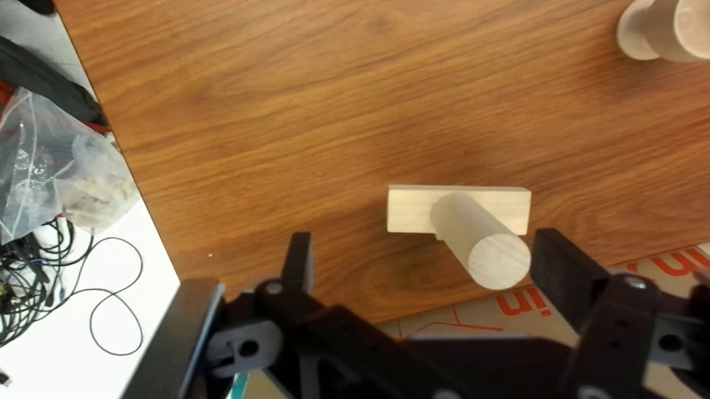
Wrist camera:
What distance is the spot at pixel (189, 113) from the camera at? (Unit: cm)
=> 29.6 cm
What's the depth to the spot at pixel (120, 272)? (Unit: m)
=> 1.139 m
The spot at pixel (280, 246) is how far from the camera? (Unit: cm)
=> 32.1 cm
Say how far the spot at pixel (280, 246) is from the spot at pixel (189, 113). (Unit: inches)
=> 4.7 in
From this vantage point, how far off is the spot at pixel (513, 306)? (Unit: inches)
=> 12.4 in
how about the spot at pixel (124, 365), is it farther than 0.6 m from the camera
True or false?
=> true
